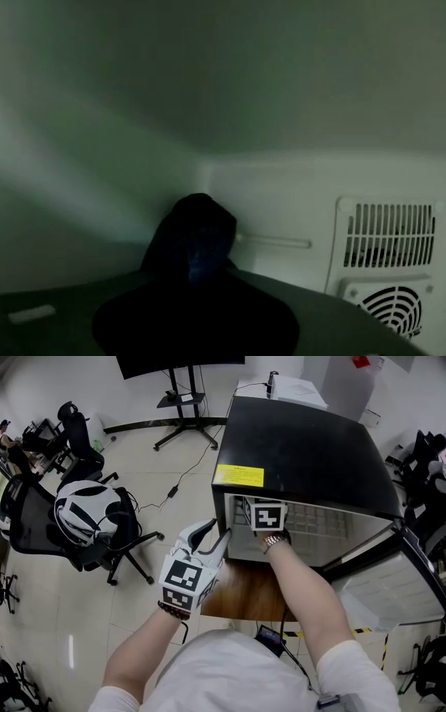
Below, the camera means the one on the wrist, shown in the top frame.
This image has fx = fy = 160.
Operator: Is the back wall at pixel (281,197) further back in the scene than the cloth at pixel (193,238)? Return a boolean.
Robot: True
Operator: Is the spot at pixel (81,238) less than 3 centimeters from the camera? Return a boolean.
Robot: False
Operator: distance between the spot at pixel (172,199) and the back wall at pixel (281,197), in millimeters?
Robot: 83 millimeters.
